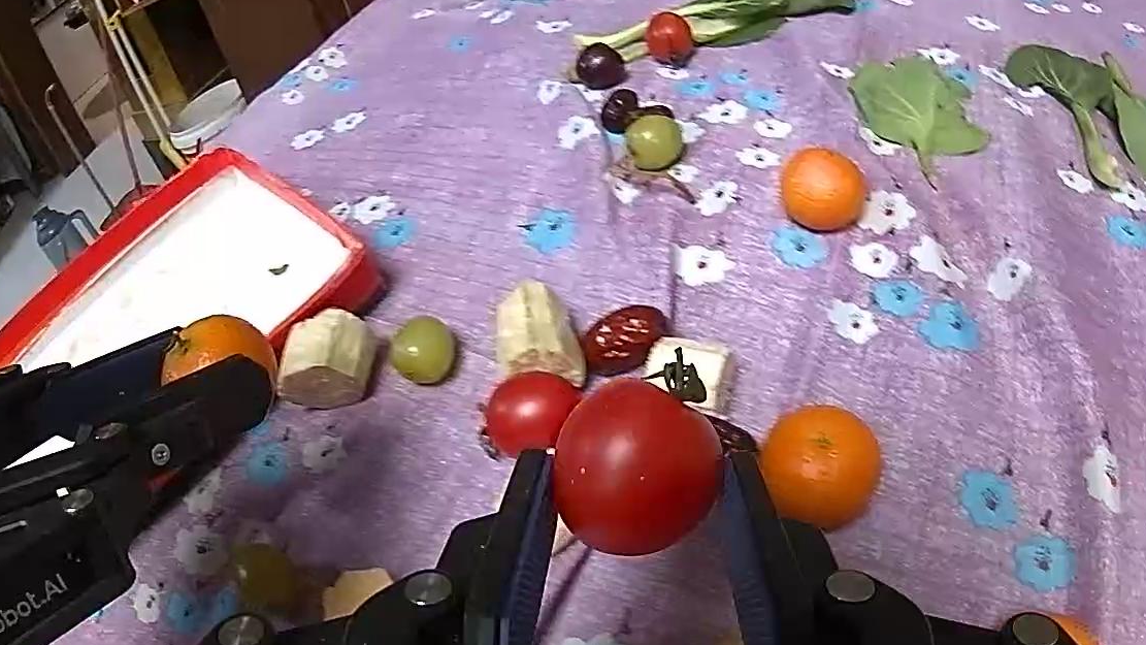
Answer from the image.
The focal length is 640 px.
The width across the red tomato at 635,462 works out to 0.030 meters.
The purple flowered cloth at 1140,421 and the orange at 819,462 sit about 0.139 meters from each other.
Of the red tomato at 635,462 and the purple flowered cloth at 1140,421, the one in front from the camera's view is the red tomato.
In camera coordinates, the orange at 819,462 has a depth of 0.167 meters.
